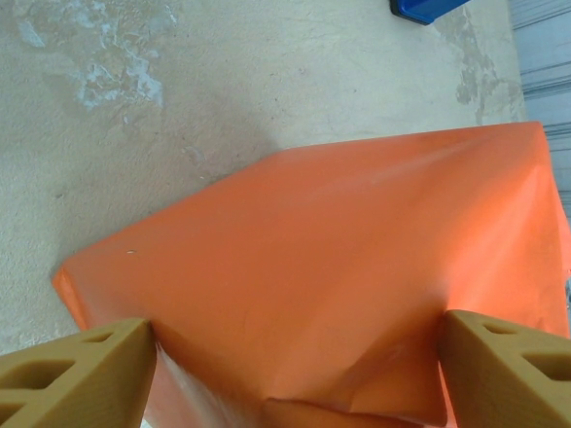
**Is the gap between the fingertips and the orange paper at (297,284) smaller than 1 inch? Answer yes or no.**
yes

